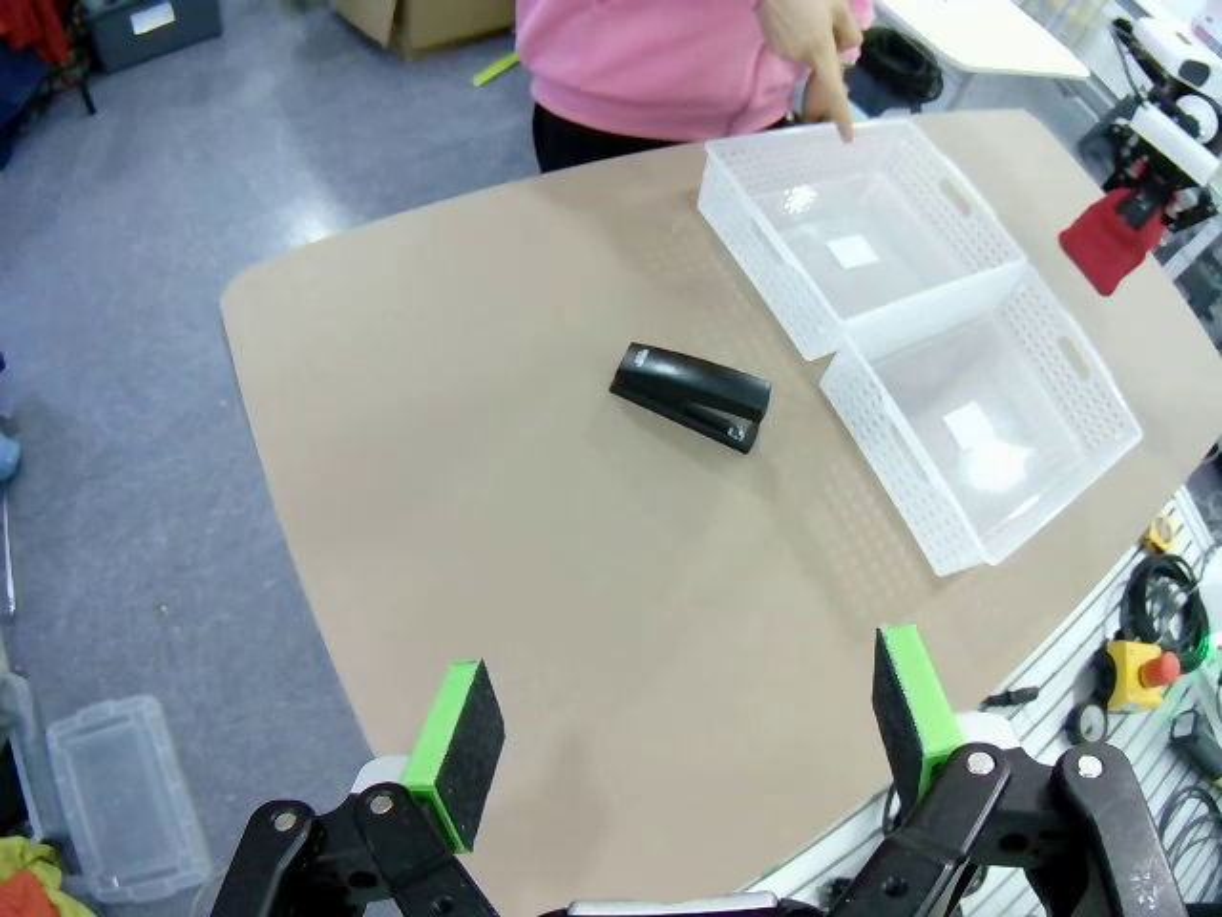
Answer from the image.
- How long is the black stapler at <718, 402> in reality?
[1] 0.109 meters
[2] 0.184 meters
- 1
